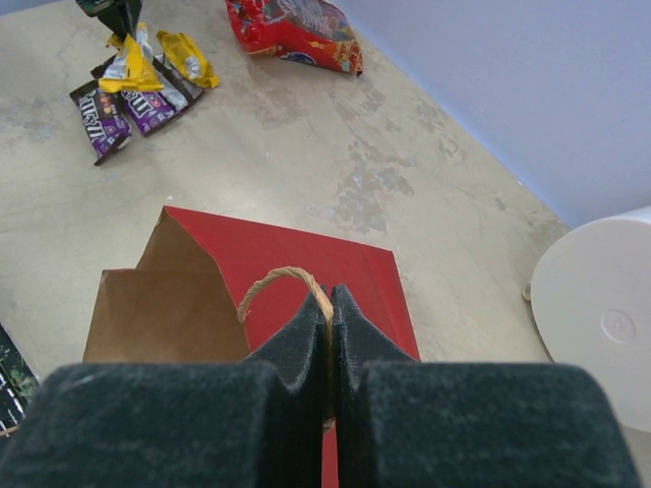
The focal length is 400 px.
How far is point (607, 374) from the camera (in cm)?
44.6
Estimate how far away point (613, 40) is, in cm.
49.5
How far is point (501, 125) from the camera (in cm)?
65.9
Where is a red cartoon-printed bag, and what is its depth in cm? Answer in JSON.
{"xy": [301, 31], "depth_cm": 60.0}
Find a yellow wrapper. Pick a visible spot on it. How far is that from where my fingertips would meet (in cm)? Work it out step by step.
Where the fingertips would meet: pixel (329, 291), depth ~ 15.0 cm
Yellow wrapper: pixel (181, 51), depth ~ 59.6 cm
Ahead = object depth - fingertip depth = 59.6 - 15.0 = 44.6 cm
Right of the fingertips ~ -22.6 cm
Down from the fingertips ~ -31.5 cm
Total distance = sqrt(ahead**2 + right**2 + down**2) = sqrt(44.6**2 + (-22.6)**2 + (-31.5)**2) = 59.1 cm
